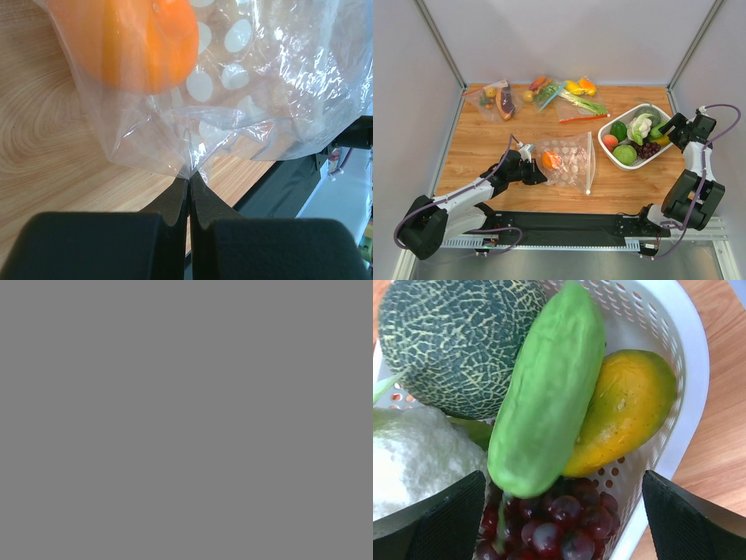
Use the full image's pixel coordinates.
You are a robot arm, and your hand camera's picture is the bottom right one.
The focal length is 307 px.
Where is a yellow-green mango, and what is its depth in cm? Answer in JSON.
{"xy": [625, 410], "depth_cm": 18.0}
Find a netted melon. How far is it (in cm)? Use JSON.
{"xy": [459, 327], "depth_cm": 16.6}
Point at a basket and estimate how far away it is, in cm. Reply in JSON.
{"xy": [688, 351], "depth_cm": 14.6}
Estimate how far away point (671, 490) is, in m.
0.11
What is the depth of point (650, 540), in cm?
25.2
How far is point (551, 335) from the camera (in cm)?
14.6
